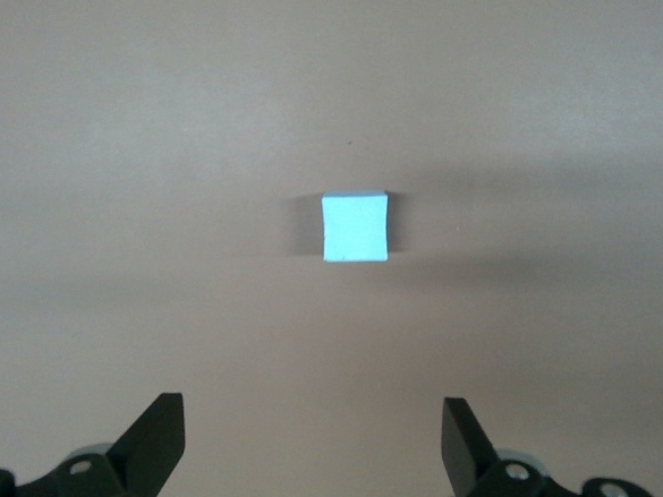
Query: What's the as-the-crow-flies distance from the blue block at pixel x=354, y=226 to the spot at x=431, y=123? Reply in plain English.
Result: Somewhere around 13.5 cm.
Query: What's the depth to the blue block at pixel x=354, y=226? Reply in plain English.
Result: 39.8 cm from the camera.
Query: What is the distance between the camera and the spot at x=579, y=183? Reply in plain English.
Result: I'd estimate 43.6 cm.
